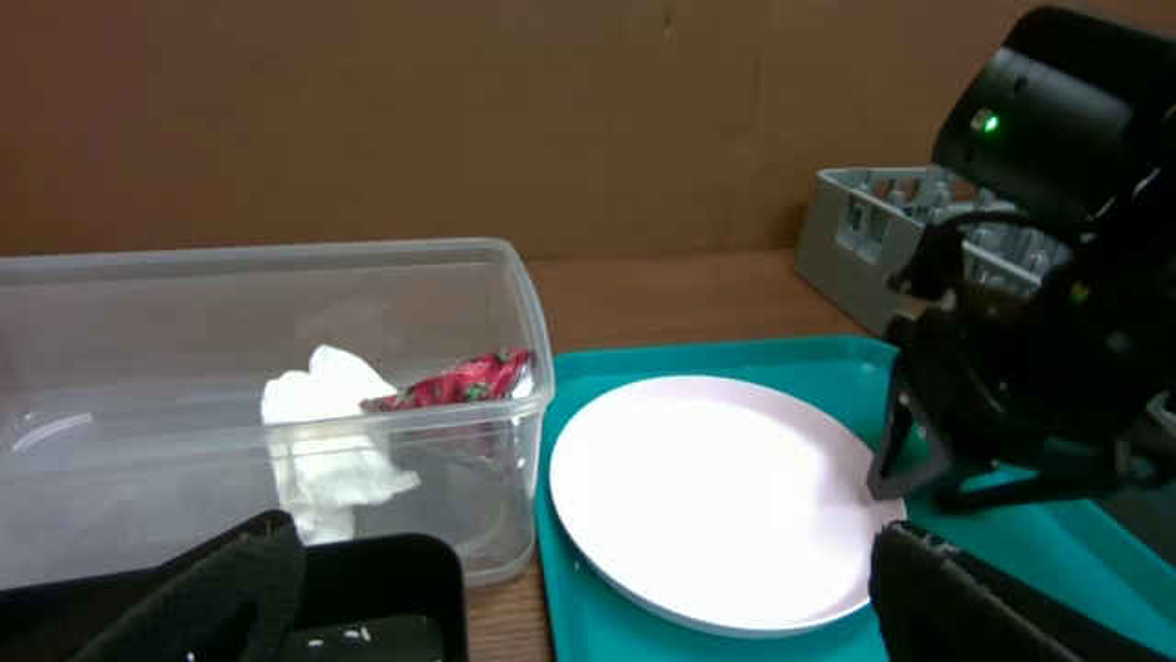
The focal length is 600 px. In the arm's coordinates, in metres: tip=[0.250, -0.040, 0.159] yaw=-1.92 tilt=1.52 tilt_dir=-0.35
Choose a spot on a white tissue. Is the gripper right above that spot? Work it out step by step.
White tissue: pixel (337, 475)
Where the gripper would land: below the picture
Error right in the picture ≈ -0.096 m
Error up in the picture ≈ 0.114 m
Picture right, in the arm's axes = (cos(yaw), sin(yaw)) = (cos(-1.92), sin(-1.92)) = (-0.342, -0.940)
Picture up, in the arm's axes = (-sin(yaw), cos(yaw)) = (0.940, -0.342)
Move = error right * picture right + error up * picture up = -0.096 * (-0.342, -0.940) + 0.114 * (0.940, -0.342) = (0.140, 0.051) m
New position = tip + move = (0.250, -0.040) + (0.140, 0.051) = (0.390, 0.011) m
Length of the move = sqrt(0.140^2 + 0.051^2) = 0.149 m
Lined up (within 0.02 m)? 0.149 >= 0.02, so no
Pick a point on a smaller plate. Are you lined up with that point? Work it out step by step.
Smaller plate: pixel (721, 513)
Where the gripper would land: below the picture
Error right in the picture ≈ 0.080 m
Error up in the picture ≈ 0.166 m
Picture right, in the arm's axes = (cos(yaw), sin(yaw)) = (cos(-1.92), sin(-1.92)) = (-0.342, -0.940)
Picture up, in the arm's axes = (-sin(yaw), cos(yaw)) = (0.940, -0.342)
Move = error right * picture right + error up * picture up = 0.080 * (-0.342, -0.940) + 0.166 * (0.940, -0.342) = (0.129, -0.132) m
New position = tip + move = (0.250, -0.040) + (0.129, -0.132) = (0.379, -0.172) m
Length of the move = sqrt(0.129^2 + (-0.132)^2) = 0.185 m
Lined up (within 0.02 m)? 0.185 >= 0.02, so no
